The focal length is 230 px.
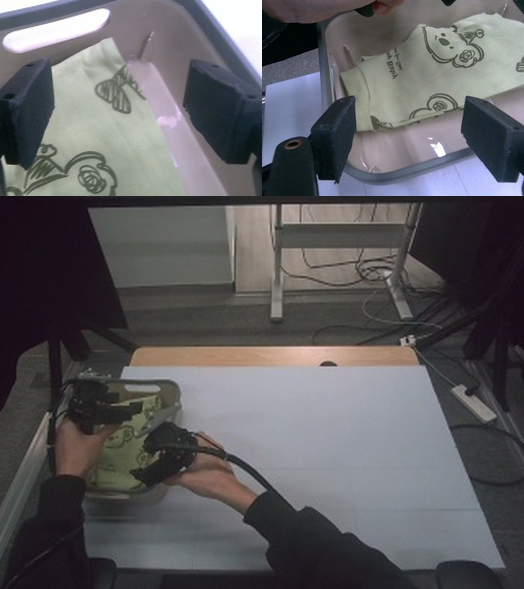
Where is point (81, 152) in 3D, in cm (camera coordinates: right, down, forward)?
(-3.4, 3.8, 15.3)

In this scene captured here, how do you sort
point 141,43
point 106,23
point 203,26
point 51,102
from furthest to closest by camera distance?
point 141,43 → point 106,23 → point 203,26 → point 51,102

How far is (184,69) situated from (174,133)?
2.32 inches

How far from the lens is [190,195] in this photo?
0.629ft

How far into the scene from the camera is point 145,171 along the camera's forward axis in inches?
6.27

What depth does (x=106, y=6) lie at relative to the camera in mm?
164

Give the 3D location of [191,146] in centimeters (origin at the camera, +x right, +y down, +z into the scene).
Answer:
(5.3, 4.3, 20.9)

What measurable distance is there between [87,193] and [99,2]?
0.131m

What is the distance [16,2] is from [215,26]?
22.3cm

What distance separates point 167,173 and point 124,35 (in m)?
0.120

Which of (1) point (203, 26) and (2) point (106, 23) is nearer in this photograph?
(1) point (203, 26)

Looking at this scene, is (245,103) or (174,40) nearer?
(245,103)

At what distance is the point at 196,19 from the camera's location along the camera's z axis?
0.168m

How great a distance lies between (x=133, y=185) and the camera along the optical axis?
0.509ft

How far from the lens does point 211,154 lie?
20.0 centimetres

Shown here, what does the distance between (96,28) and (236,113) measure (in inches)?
5.35

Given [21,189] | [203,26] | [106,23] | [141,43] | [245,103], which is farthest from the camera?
[141,43]

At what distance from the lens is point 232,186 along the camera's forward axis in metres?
0.188

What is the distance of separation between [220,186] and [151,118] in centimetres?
8.8

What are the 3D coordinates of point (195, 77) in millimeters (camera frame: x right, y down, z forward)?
(28, -9, 104)

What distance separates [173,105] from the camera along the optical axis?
8.76 inches

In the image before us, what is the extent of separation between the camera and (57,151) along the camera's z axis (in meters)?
0.149

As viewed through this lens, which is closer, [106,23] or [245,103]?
[245,103]
